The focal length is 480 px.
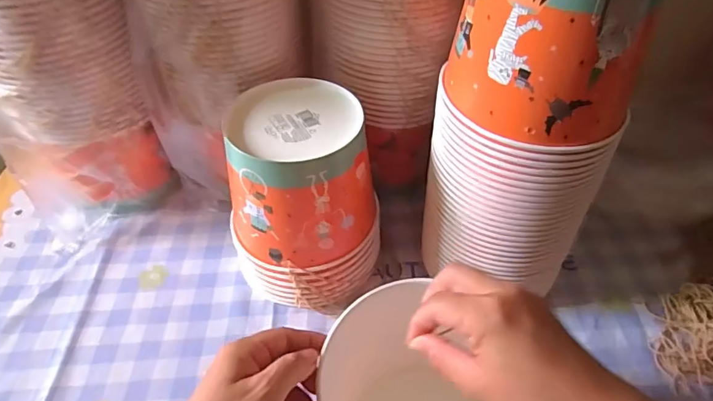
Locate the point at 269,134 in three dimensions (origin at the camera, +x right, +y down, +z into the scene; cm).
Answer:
(-8.1, -6.3, 45.7)

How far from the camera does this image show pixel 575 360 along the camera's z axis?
0.858 ft

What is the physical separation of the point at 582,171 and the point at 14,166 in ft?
1.953

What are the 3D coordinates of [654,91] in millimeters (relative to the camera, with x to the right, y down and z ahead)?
(513, -187, 778)

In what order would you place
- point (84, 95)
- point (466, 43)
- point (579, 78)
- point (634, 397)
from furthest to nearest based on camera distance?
point (84, 95) → point (466, 43) → point (579, 78) → point (634, 397)

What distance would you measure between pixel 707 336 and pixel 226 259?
0.541m

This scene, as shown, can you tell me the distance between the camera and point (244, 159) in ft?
1.426

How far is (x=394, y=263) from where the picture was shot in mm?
582

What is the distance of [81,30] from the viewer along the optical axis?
48.4 centimetres

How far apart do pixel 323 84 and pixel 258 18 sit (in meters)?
0.090

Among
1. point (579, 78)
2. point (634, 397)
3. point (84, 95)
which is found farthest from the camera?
point (84, 95)

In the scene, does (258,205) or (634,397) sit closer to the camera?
(634,397)

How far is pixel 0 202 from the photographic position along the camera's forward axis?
0.679 meters

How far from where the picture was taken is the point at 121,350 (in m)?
0.532

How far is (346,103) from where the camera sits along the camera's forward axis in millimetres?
479

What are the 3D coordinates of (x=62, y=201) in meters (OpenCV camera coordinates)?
(-0.355, -0.001, 0.615)

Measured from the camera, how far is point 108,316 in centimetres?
55.6

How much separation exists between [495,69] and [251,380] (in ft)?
0.893

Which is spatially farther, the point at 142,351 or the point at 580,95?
the point at 142,351

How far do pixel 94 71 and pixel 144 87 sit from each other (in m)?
0.048

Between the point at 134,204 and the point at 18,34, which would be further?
the point at 134,204

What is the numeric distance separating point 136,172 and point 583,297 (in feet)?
1.838

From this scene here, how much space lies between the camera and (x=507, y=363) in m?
0.259
